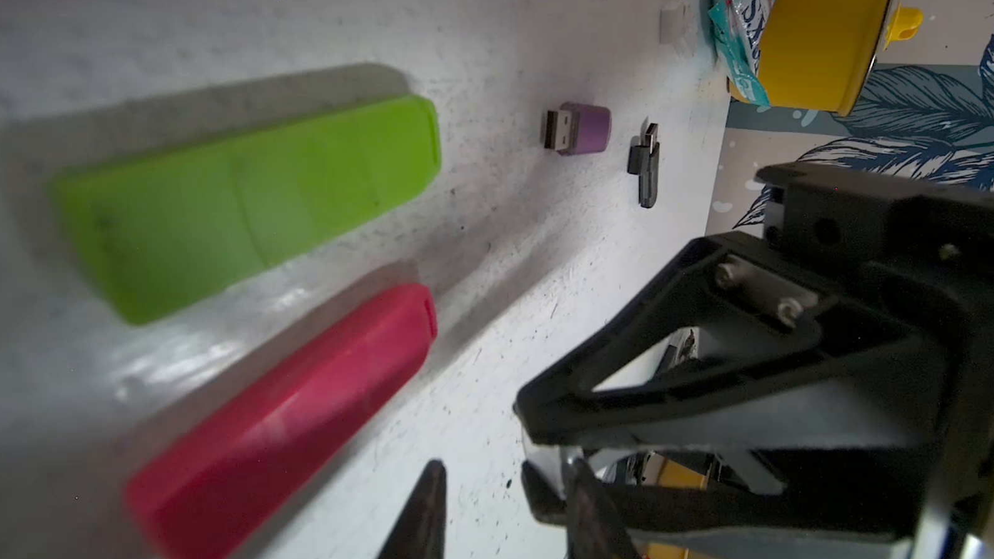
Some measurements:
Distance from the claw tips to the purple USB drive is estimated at 10.4 cm.
